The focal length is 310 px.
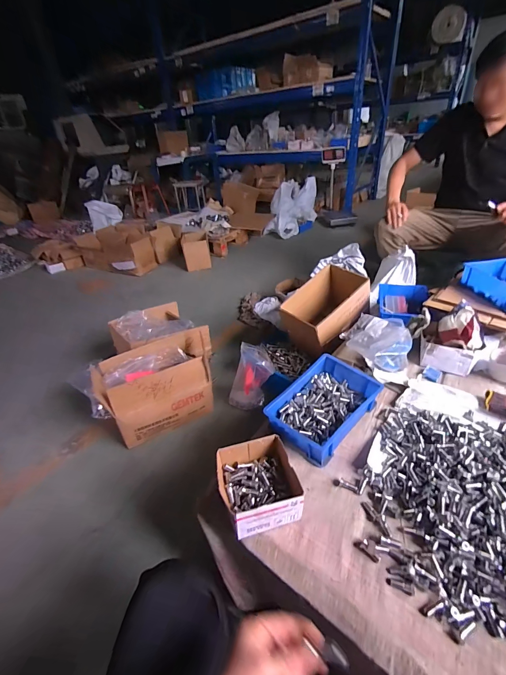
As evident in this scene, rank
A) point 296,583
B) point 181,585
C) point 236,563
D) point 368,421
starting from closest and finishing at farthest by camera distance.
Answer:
point 181,585 → point 296,583 → point 236,563 → point 368,421

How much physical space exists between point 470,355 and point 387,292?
461 mm

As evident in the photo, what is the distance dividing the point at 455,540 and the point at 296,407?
15.00 inches

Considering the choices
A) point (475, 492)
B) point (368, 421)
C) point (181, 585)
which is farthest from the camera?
point (368, 421)

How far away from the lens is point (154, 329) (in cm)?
133.6

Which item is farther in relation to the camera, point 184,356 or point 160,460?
point 184,356

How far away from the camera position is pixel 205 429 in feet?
3.863

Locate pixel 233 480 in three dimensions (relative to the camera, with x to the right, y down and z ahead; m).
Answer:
(-0.040, 0.295, 0.646)

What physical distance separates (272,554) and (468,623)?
0.986ft

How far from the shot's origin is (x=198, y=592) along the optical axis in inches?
16.88

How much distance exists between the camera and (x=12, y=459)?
1127 mm

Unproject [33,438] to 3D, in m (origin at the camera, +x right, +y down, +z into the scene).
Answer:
(-0.858, 0.394, 1.226)

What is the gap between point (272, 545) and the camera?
1.858ft

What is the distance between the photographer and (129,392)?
1.068 m

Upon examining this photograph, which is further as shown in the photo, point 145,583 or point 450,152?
point 450,152

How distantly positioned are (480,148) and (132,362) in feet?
6.035

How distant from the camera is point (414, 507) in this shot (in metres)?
0.589

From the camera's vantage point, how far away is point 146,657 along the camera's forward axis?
0.384m

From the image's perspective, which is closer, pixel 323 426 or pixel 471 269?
pixel 323 426

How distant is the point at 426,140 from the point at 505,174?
1.470ft

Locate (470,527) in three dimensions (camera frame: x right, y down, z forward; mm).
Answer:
(379, 330, 544)

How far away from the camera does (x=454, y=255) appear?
5.511 ft

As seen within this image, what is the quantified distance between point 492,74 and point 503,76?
3.9 cm
